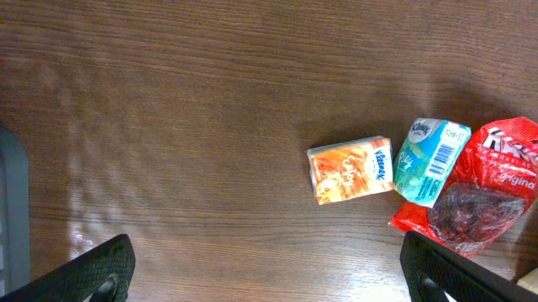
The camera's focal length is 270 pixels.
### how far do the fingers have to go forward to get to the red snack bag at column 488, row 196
13.8 centimeters.

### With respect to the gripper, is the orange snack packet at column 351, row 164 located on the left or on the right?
Right.

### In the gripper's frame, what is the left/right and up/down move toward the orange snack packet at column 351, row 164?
7.7 centimeters right, 5.1 centimeters down.

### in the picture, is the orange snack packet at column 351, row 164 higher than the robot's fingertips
Yes.

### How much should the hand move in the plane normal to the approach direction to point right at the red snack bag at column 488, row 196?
20.5 centimeters right, 7.7 centimeters down.

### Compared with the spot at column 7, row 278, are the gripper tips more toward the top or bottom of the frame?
Top.

